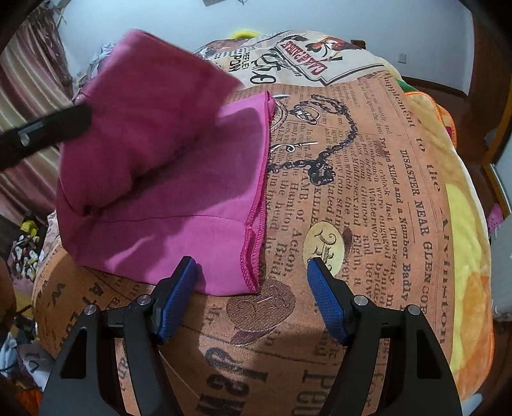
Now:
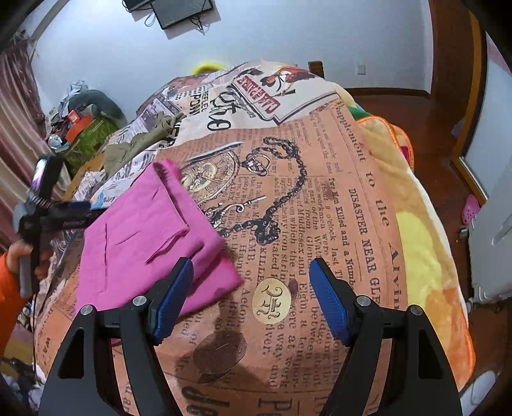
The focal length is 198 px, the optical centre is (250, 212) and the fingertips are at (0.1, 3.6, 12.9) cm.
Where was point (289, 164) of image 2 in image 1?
[339, 119]
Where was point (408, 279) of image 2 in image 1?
[455, 252]
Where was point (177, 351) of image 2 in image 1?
[206, 299]
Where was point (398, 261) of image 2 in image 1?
[448, 230]
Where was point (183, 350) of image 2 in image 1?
[214, 298]
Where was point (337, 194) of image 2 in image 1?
[389, 153]
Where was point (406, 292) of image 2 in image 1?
[453, 266]
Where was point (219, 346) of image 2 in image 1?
[260, 299]
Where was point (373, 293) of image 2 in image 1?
[427, 258]
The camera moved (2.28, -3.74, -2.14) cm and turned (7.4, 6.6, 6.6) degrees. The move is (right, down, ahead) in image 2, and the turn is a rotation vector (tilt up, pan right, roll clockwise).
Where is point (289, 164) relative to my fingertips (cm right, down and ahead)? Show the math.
Same point in image 1: (339, 119)
Lens distortion: too large to triangulate
Depth by eye ≈ 27.3 cm
Right of the camera ≈ 5.6 cm
Down from the camera ≈ -6.8 cm
Offset = (right, down, depth) - fingertips = (5.6, -6.8, 27.3) - (0.1, 3.6, 12.9) = (5.5, -10.4, 14.4) cm
If I closed now, would that point be between the fingertips? no
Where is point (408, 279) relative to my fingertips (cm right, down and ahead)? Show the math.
Same point in image 1: (455, 252)
Lens distortion: too large to triangulate
Depth by eye ≈ 14.5 cm
Right of the camera ≈ 16.1 cm
Down from the camera ≈ 6.8 cm
Offset = (right, down, depth) - fingertips = (16.1, 6.8, 14.5) - (0.1, 3.6, 12.9) = (16.0, 3.2, 1.6) cm
If I closed now, would that point be between the fingertips? no
